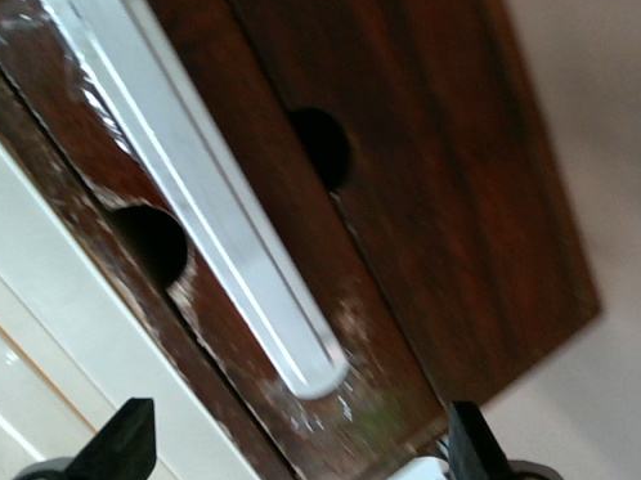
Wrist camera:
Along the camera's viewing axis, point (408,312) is 254 mm out.
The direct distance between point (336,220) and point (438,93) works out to 76 mm.
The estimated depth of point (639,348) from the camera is 296 mm.
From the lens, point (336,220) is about 227 mm away.
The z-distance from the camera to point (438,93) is 227 mm.
